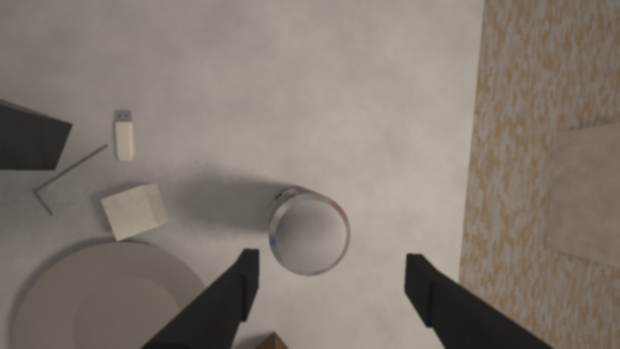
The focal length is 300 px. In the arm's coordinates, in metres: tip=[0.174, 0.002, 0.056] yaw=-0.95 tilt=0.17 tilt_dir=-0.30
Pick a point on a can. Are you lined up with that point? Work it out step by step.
Can: at (307, 231)
Spot straight below the gripper: (310, 237)
Gap right in the picture ~ -0.002 m
Gap up in the picture ~ 0.004 m
Picture right, in the arm's axes = (cos(yaw), sin(yaw)) = (cos(-0.95), sin(-0.95)) = (0.582, -0.813)
Picture up, in the arm's axes = (-sin(yaw), cos(yaw)) = (0.813, 0.582)
Move = gap right * picture right + gap up * picture up = -0.002 * (0.582, -0.813) + 0.004 * (0.813, 0.582) = (0.002, 0.004) m
Goal = tip + move = (0.174, 0.002) + (0.002, 0.004) = (0.176, 0.006) m
Length of the move = sqrt(0.002**2 + 0.004**2) = 0.004 m
Lined up (within 0.02 m)? 0.004 < 0.02, so yes
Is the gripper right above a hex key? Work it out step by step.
Hex key: at (60, 174)
Spot straight below the gripper: (310, 237)
Gap right in the picture ~ -0.225 m
Gap up in the picture ~ 0.032 m
Picture right, in the arm's axes = (cos(yaw), sin(yaw)) = (cos(-0.95), sin(-0.95)) = (0.582, -0.813)
Picture up, in the arm's axes = (-sin(yaw), cos(yaw)) = (0.813, 0.582)
Move = gap right * picture right + gap up * picture up = -0.225 * (0.582, -0.813) + 0.032 * (0.813, 0.582) = (-0.105, 0.202) m
Goal = tip + move = (0.174, 0.002) + (-0.105, 0.202) = (0.069, 0.204) m
Length of the move = sqrt((-0.105)**2 + 0.202**2) = 0.228 m
Lined up (within 0.02 m)? 0.228 >= 0.02, so no
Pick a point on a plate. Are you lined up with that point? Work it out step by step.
Plate: at (105, 299)
Spot straight below the gripper: (310, 237)
Gap right in the picture ~ -0.180 m
Gap up in the picture ~ -0.087 m
Picture right, in the arm's axes = (cos(yaw), sin(yaw)) = (cos(-0.95), sin(-0.95)) = (0.582, -0.813)
Picture up, in the arm's axes = (-sin(yaw), cos(yaw)) = (0.813, 0.582)
Move = gap right * picture right + gap up * picture up = -0.180 * (0.582, -0.813) + (-0.087) * (0.813, 0.582) = (-0.175, 0.096) m
Goal = tip + move = (0.174, 0.002) + (-0.175, 0.096) = (-0.001, 0.098) m
Length of the move = sqrt((-0.175)**2 + 0.096**2) = 0.200 m
Lined up (within 0.02 m)? 0.200 >= 0.02, so no
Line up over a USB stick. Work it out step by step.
USB stick: at (124, 135)
Spot straight below the gripper: (310, 237)
Gap right in the picture ~ -0.166 m
Gap up in the picture ~ 0.072 m
Picture right, in the arm's axes = (cos(yaw), sin(yaw)) = (cos(-0.95), sin(-0.95)) = (0.582, -0.813)
Picture up, in the arm's axes = (-sin(yaw), cos(yaw)) = (0.813, 0.582)
Move = gap right * picture right + gap up * picture up = -0.166 * (0.582, -0.813) + 0.072 * (0.813, 0.582) = (-0.038, 0.177) m
Goal = tip + move = (0.174, 0.002) + (-0.038, 0.177) = (0.136, 0.179) m
Length of the move = sqrt((-0.038)**2 + 0.177**2) = 0.181 m
Already lined up (within 0.02 m)? 0.181 >= 0.02, so no
